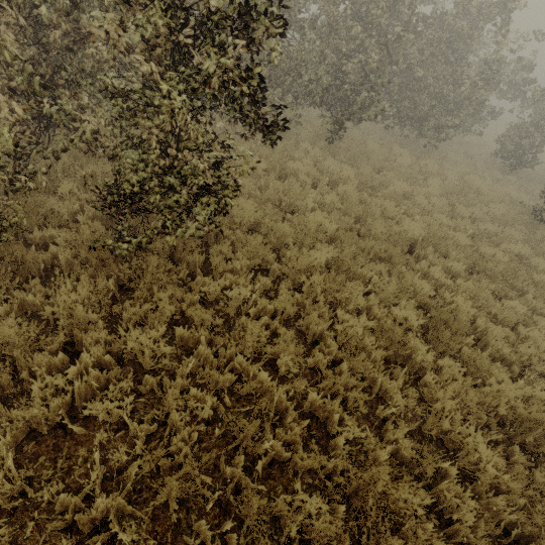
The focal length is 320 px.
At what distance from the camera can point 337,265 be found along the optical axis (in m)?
6.54

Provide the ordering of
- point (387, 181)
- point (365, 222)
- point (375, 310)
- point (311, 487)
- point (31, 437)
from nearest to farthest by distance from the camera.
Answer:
point (31, 437) → point (311, 487) → point (375, 310) → point (365, 222) → point (387, 181)

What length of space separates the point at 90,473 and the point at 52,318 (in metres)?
1.95

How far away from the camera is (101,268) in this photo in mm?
4500

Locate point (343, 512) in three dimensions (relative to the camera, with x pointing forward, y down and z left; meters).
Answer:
(3.40, 2.52, -0.74)

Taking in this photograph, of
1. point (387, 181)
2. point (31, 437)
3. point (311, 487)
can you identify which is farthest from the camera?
point (387, 181)

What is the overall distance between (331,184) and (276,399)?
7.58 metres

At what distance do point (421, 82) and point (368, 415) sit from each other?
1436 centimetres

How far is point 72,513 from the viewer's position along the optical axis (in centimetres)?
264

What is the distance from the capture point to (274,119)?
3.58 metres

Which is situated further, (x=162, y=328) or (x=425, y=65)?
(x=425, y=65)

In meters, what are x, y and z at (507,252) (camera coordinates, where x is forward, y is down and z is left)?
(8.97, -0.51, -6.23)

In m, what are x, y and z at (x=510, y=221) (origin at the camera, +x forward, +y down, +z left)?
(10.89, -1.63, -7.65)

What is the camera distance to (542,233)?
9.86 metres

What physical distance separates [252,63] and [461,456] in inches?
197

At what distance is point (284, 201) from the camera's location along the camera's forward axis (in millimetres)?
7847

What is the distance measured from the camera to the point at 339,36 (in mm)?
10340

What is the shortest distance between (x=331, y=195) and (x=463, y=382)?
503cm

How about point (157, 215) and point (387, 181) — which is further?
point (387, 181)

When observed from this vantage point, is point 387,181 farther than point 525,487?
Yes

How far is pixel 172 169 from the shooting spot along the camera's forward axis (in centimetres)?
383

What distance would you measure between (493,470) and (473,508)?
0.48 m

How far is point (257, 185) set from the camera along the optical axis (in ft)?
26.0
